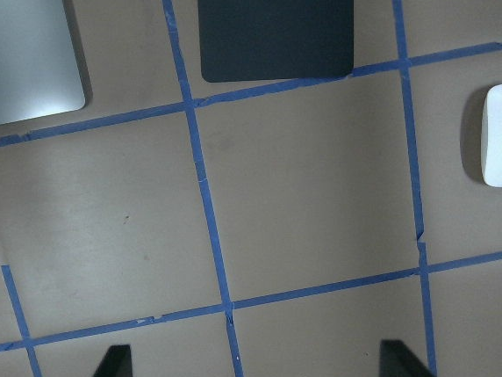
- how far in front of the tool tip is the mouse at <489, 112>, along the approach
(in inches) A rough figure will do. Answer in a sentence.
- Depth-wise, along the approach, the mouse at <489, 112> lies in front of the fingers by 11 inches.
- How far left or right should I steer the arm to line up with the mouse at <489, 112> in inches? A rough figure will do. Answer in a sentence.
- For the fingers to line up with the mouse at <489, 112>, the hand should shift 11 inches right.
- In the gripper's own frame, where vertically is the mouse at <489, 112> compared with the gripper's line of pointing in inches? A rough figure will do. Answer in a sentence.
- In the tool frame, the up-or-down offset from the tool line to the mouse at <489, 112> is 5 inches up.
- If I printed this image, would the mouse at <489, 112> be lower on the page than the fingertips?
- No.
